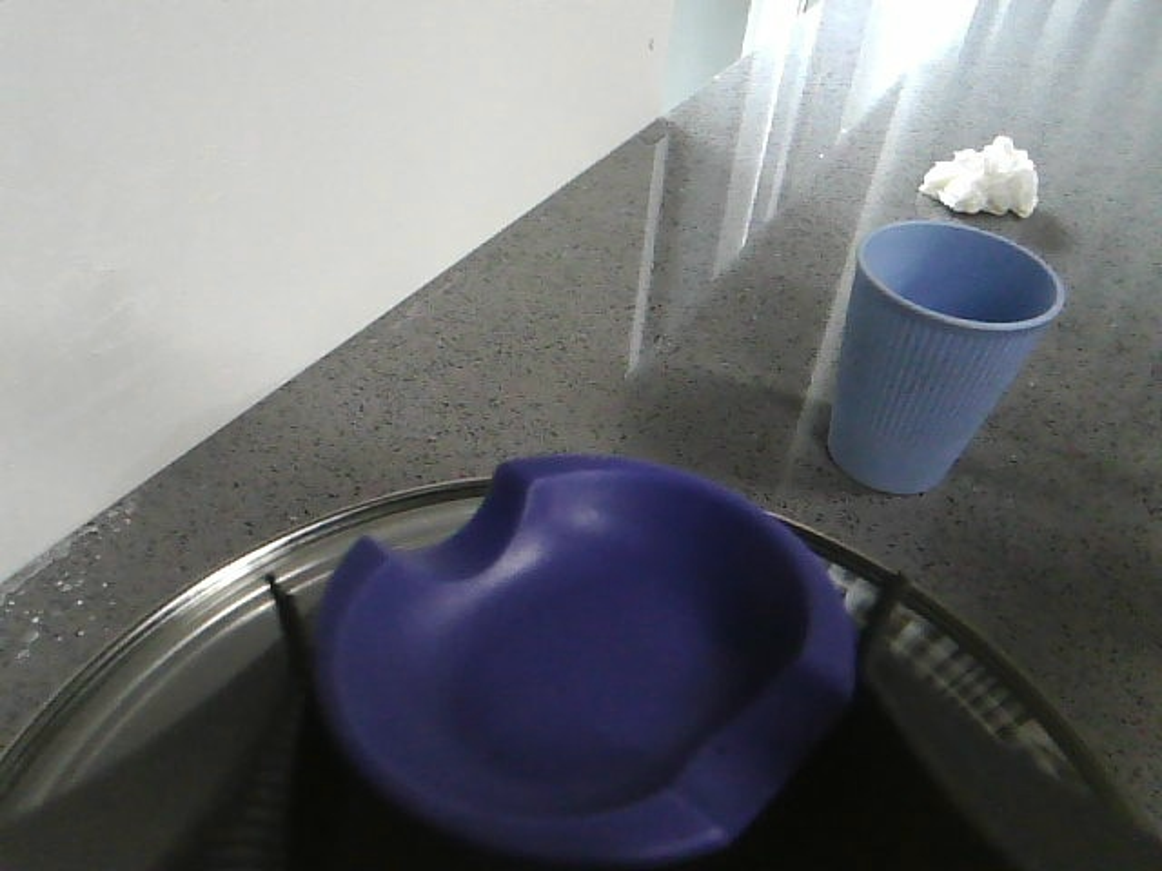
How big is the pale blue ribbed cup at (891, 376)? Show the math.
True size ≈ 12.1 cm
Opposite edges: (835, 460), (990, 234)
Apparent size = √((990 − 835)² + (460 − 234)²) = 274 px
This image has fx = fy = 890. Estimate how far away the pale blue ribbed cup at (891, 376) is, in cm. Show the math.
Depth = focal length × true size / apparent size = 890 × 12.1 / 274 = 39.3 cm
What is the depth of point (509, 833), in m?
0.075
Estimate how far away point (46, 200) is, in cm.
29.8
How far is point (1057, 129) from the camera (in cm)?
77.2
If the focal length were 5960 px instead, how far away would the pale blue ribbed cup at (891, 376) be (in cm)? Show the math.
Depth = focal length × true size / apparent size = 5960 × 12.1 / 274 = 263.2 cm
